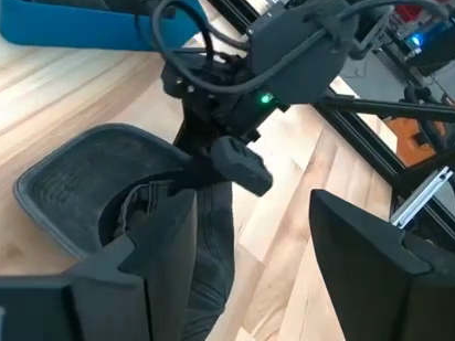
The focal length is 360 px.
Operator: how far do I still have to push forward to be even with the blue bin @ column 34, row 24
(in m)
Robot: 0.293
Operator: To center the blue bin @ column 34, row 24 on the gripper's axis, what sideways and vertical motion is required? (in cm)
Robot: left: 20.7 and up: 4.8
